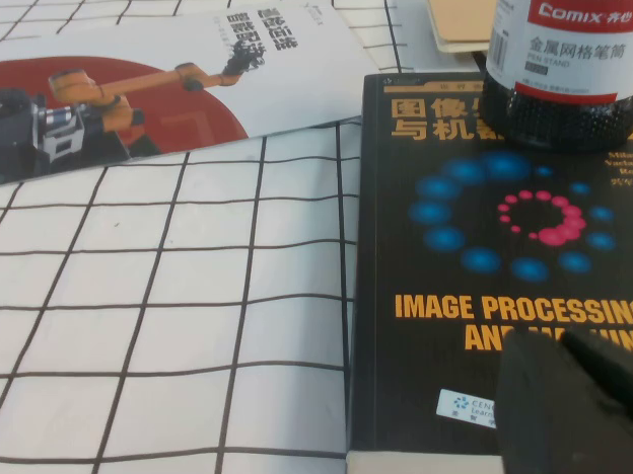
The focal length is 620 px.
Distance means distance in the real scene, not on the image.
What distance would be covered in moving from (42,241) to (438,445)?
9.62 inches

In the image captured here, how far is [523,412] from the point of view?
0.099m

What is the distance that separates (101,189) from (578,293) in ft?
0.888

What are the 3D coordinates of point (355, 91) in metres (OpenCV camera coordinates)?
(0.028, -0.105, 0.446)

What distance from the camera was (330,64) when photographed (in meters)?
0.481

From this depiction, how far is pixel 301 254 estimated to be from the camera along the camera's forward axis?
31.9 cm

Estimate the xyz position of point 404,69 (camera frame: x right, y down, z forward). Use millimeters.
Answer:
(67, -128, 474)

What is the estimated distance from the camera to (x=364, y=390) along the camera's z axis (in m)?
0.218

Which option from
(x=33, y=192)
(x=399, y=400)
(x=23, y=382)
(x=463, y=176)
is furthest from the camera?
(x=33, y=192)

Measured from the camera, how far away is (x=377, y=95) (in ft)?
1.235

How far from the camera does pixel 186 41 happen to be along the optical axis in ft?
1.730

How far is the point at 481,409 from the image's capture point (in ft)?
0.680

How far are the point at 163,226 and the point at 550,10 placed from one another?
0.222 metres

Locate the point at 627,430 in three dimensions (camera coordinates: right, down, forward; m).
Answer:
(0.038, 0.024, 0.076)

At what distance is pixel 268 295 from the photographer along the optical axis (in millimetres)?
298

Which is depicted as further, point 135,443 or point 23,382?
point 23,382

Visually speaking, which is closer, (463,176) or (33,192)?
(463,176)

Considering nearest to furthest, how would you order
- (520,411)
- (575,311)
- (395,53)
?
1. (520,411)
2. (575,311)
3. (395,53)

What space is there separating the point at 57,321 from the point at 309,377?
0.126m

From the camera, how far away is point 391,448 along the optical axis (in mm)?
200

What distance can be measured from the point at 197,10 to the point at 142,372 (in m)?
0.421

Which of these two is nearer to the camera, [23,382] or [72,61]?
[23,382]
